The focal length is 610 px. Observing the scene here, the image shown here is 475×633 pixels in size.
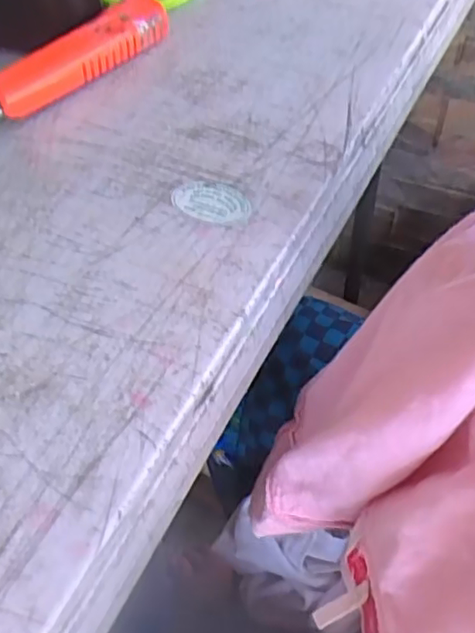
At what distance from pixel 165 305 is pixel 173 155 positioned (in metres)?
0.098

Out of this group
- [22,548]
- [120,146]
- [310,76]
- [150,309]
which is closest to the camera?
[22,548]

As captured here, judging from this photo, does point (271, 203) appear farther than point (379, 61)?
No

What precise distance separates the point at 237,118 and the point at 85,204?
97 mm

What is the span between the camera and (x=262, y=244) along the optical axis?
0.281m

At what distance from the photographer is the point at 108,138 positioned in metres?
0.329

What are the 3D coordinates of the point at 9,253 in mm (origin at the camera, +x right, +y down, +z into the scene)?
(-105, -29, 280)

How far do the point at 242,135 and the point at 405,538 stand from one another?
0.217 meters

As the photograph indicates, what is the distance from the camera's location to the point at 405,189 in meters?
1.010

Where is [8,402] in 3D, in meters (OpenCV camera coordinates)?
(-0.089, 0.033, 0.232)

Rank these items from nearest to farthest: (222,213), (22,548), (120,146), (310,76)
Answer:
(22,548)
(222,213)
(120,146)
(310,76)

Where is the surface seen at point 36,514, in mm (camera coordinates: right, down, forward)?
(-70, 69, 205)

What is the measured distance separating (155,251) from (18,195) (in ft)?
0.270

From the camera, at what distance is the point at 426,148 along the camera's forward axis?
0.945 meters

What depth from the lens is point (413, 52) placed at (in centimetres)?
37.1

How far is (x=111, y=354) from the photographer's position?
0.803 ft

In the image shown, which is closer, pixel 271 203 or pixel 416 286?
pixel 416 286

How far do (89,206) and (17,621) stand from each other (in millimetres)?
187

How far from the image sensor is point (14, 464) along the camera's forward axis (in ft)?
0.710

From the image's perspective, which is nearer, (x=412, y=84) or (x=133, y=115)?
(x=133, y=115)

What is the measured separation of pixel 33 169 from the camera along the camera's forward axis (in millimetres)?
315

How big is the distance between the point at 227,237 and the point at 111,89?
134 mm

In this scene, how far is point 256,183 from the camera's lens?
30.5 cm
